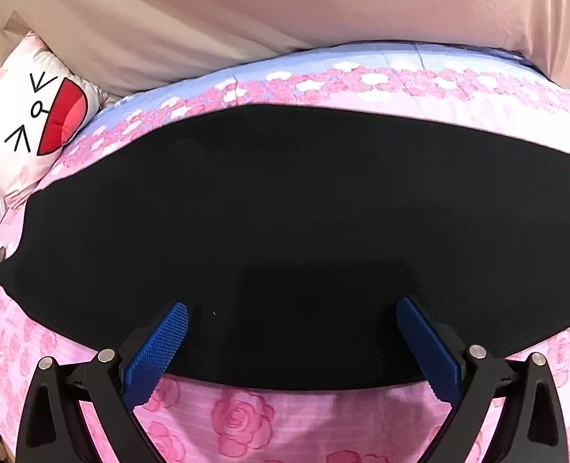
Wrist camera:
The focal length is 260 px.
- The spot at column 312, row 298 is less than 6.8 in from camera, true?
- yes
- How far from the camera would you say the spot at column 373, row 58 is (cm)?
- 32.8 cm or so.
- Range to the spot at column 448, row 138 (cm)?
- The camera is 16.3 cm from the spot at column 448, row 138.
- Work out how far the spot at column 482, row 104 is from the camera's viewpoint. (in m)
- It's roughly 0.218 m from the lens.
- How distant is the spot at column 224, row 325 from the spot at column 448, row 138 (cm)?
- Roughly 20.5 cm in a straight line.
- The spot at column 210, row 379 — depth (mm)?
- Roughly 113 mm from the viewpoint.
